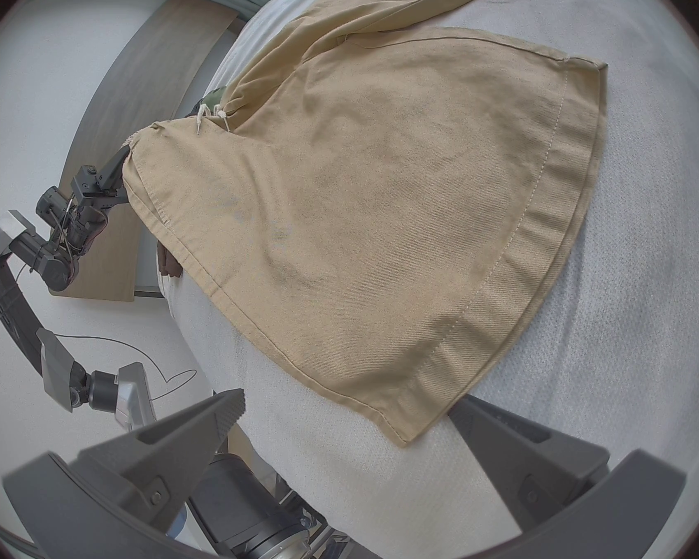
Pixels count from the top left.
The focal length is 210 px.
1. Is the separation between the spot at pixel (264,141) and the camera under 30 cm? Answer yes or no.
yes
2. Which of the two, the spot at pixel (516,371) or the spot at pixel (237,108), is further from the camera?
spot at pixel (237,108)
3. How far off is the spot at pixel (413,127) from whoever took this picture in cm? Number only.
10.4
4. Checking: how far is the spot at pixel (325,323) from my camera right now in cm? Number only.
13.2
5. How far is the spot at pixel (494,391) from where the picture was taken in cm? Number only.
7.5
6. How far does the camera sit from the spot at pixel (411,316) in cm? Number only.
10.1
